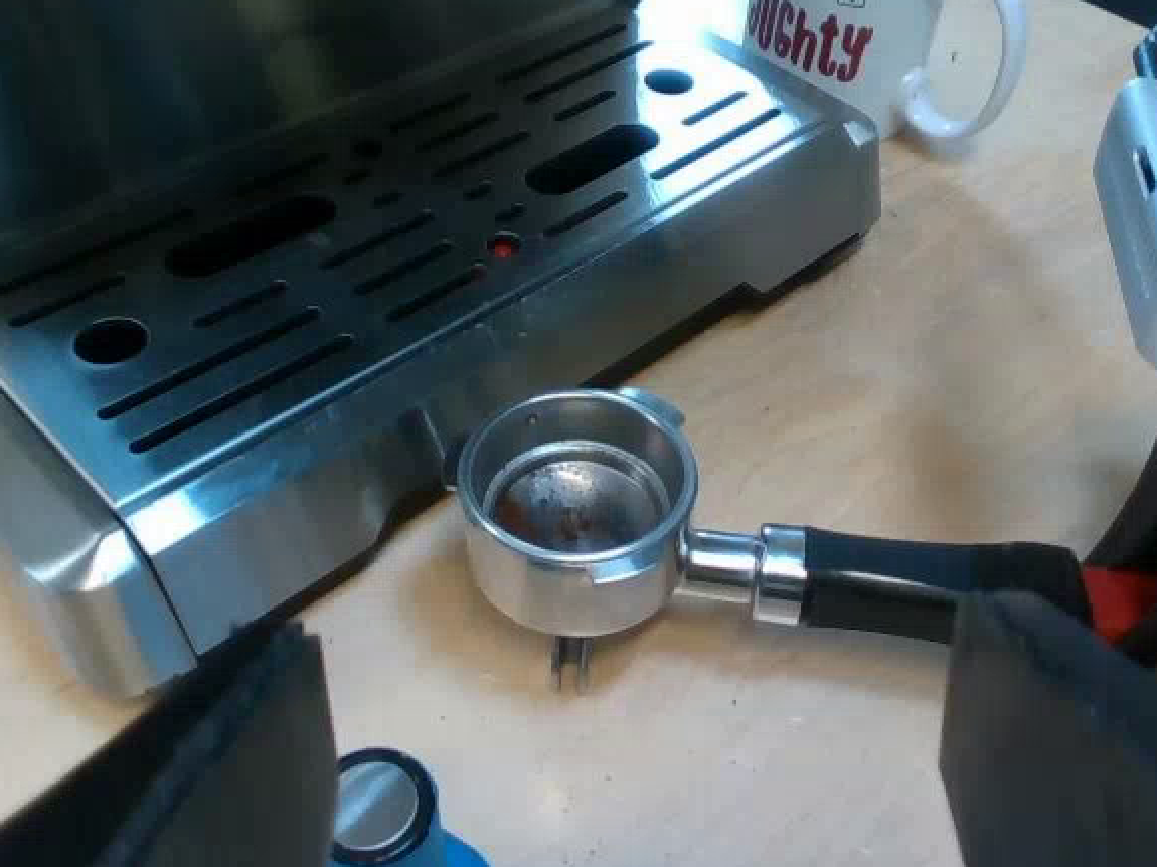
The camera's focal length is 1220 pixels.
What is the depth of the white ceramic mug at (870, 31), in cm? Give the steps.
True span ~ 11.6 cm
Edge pixels: (745, 31), (1025, 31)
Span in pixels = 1025 - 745 = 280 px
Distance from the camera = focal length * true span / span in pixels = 1220 * 11.6 / 280 = 50.5 cm
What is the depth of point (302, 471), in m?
0.312
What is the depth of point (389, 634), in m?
0.341
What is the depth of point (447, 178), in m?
0.400
